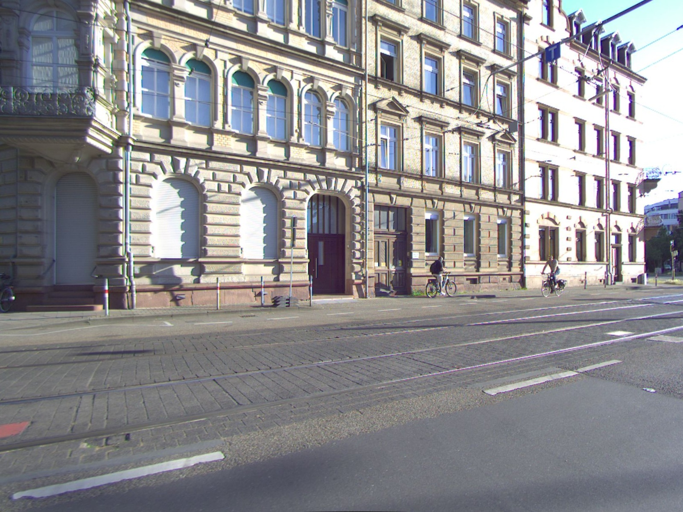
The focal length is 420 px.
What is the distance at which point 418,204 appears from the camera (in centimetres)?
1954

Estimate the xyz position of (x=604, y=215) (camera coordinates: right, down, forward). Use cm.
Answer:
(1846, -273, 2874)

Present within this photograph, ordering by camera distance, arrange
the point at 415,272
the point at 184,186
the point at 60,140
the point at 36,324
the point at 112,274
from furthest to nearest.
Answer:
the point at 415,272 → the point at 184,186 → the point at 112,274 → the point at 60,140 → the point at 36,324

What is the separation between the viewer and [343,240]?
17829 millimetres

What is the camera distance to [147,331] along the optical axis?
30.2ft

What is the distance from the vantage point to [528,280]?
2369 centimetres

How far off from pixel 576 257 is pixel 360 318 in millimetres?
21853

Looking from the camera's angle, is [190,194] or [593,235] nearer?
[190,194]

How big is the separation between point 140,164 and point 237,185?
3.09 meters

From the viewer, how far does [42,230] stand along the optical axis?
12951 mm

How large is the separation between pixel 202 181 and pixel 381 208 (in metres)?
10.3

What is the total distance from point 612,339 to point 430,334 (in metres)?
3.46

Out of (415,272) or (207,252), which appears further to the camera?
(415,272)

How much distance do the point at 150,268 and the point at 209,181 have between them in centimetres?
335

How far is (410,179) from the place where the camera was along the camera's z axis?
63.5 feet

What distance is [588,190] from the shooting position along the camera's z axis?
27.7 m

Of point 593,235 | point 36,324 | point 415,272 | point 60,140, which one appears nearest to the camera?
point 36,324

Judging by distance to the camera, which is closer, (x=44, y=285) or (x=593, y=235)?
(x=44, y=285)

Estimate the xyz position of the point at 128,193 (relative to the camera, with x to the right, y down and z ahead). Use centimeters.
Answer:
(-653, -186, 1322)

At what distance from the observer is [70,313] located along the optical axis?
11465mm

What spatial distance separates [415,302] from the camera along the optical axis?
15.8 metres

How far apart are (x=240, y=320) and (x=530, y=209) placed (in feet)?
63.6

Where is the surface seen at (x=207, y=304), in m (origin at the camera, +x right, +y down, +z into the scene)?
(-4.26, 1.48, 13.62)
